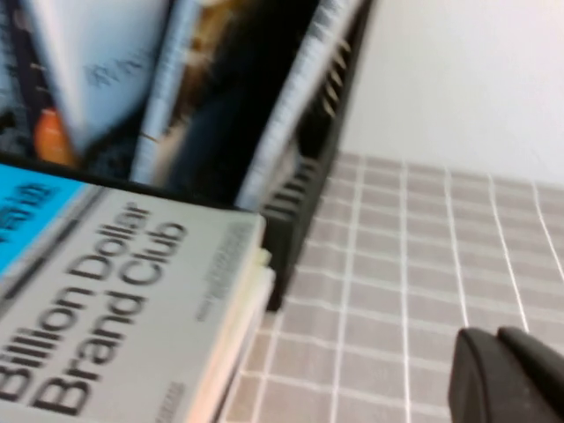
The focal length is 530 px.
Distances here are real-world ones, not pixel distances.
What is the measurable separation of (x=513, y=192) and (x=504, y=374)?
546mm

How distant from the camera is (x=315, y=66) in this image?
341mm

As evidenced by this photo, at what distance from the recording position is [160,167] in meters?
0.423

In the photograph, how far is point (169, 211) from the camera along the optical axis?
345mm

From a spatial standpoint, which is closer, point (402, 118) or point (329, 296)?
point (329, 296)

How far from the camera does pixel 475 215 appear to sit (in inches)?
21.59

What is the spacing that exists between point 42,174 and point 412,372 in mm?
291

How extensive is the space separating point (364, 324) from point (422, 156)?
10.53 inches

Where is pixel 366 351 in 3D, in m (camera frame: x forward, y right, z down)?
(0.391, 0.063, 0.093)

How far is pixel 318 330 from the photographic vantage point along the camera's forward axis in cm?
40.1

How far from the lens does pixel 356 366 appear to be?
0.379 metres

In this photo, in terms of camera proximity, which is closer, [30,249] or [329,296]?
[30,249]

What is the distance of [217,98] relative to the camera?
18.63 inches

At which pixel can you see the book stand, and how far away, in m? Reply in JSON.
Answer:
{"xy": [300, 212], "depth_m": 0.357}

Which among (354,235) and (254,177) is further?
(354,235)

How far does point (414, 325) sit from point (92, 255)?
246 mm

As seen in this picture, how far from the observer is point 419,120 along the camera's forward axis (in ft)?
1.907

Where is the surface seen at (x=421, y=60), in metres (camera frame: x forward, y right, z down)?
(0.540, 0.142, -0.164)
